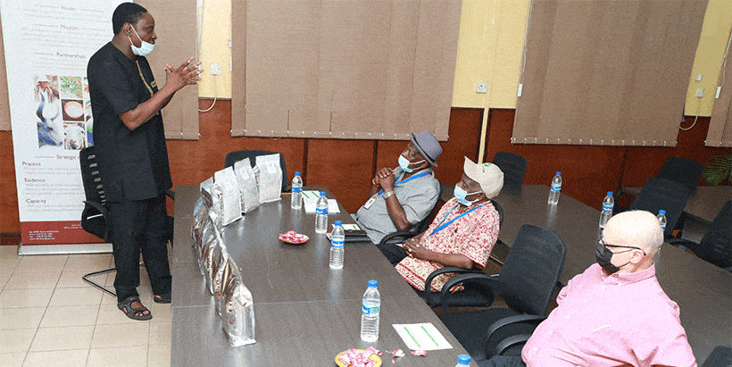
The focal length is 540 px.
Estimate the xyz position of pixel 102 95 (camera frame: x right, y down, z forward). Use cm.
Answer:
(-163, -55, 334)

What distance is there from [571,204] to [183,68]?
3.04 meters

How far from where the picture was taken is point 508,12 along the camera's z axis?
17.2 feet

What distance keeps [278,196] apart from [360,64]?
71.5 inches

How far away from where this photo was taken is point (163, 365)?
122 inches

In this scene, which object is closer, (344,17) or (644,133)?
(344,17)

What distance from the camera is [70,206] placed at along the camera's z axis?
4.49 metres

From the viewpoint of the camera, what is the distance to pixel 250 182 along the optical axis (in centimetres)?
335

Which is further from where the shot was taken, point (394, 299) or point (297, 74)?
point (297, 74)

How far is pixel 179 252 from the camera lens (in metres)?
2.69

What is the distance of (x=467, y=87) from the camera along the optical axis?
5375 mm

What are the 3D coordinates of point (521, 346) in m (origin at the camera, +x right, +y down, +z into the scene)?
(0.72, 0.75, 2.49)

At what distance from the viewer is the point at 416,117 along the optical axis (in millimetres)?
5230

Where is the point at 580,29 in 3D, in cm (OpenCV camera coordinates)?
(213, -152, 536)

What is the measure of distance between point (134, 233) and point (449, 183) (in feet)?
10.2

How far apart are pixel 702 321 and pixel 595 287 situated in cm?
69

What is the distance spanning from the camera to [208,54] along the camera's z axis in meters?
4.71

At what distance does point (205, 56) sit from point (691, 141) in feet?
17.4

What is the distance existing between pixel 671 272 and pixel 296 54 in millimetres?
3368

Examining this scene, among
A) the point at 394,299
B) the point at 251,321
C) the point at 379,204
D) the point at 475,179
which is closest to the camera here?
the point at 251,321

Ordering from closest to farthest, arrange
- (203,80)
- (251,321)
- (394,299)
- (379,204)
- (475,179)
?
(251,321)
(394,299)
(475,179)
(379,204)
(203,80)

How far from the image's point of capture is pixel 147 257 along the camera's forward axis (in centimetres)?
385

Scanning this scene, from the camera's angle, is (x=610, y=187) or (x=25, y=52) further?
(x=610, y=187)
